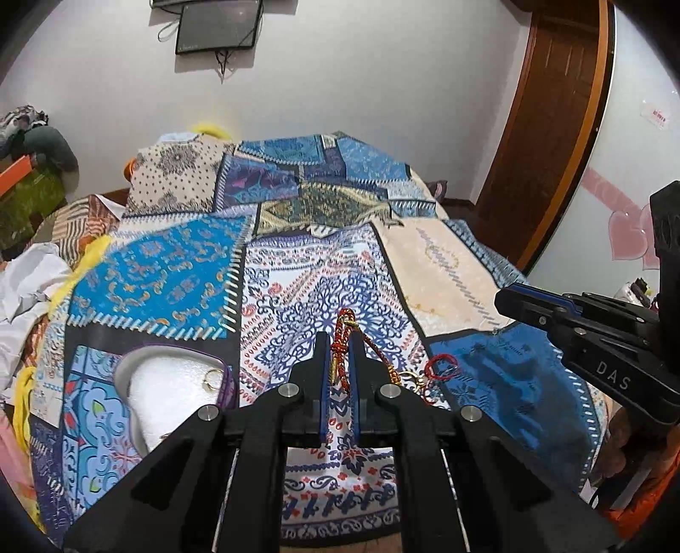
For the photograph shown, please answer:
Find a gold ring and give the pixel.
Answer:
[211, 380]

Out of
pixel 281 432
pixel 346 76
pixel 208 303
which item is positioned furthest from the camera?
pixel 346 76

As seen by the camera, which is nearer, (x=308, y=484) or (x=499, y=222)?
(x=308, y=484)

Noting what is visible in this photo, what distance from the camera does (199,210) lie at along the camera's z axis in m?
0.454

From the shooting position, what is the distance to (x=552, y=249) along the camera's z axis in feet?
3.045

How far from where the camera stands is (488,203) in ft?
6.057

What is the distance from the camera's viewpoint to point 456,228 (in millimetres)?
423

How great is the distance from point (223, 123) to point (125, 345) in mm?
1332

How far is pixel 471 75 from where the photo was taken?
1.253m

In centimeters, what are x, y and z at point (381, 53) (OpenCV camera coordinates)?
(22.8, -124.2, 106.6)

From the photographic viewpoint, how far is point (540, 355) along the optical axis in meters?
0.195

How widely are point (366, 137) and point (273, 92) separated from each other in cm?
63.7

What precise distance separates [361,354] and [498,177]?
2.173 m

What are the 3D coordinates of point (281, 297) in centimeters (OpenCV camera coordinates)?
(-6.2, 2.4, 26.6)

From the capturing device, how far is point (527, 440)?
0.115m

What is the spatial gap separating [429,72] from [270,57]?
963 mm

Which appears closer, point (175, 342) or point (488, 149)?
point (175, 342)

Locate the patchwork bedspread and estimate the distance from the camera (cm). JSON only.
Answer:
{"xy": [297, 277], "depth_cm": 28.7}

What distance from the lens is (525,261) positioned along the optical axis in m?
1.072
